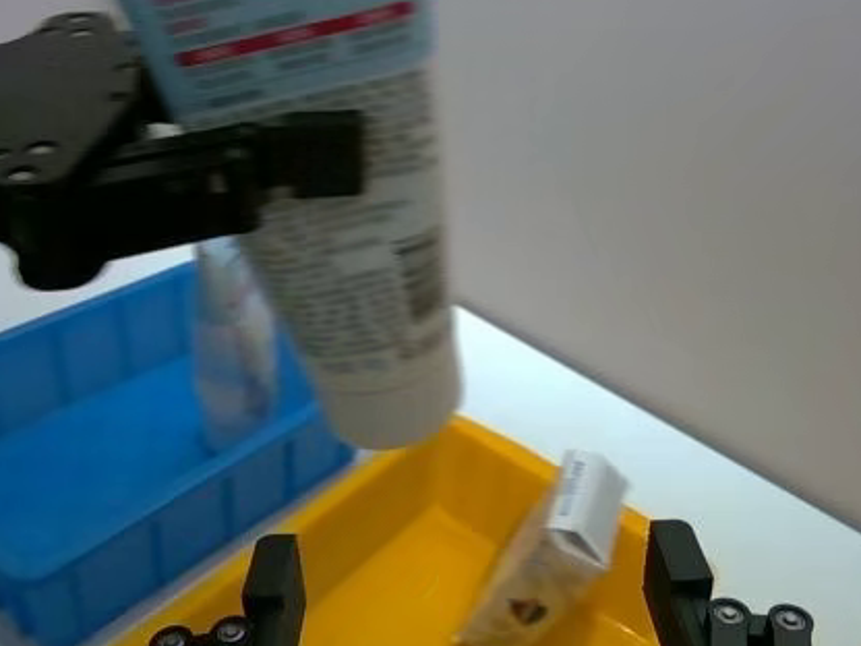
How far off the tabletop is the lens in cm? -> It's 37.3 cm up.
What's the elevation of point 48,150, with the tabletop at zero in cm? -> Its height is 29.6 cm.
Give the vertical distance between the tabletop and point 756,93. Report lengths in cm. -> It's 23.1 cm up.
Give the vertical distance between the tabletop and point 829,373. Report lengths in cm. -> It's 8.9 cm up.
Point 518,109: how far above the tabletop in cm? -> It's 16.5 cm up.
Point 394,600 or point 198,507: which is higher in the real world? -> It's point 198,507.
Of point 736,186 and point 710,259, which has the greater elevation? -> Point 736,186 is higher.
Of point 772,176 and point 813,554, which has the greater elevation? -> Point 772,176 is higher.
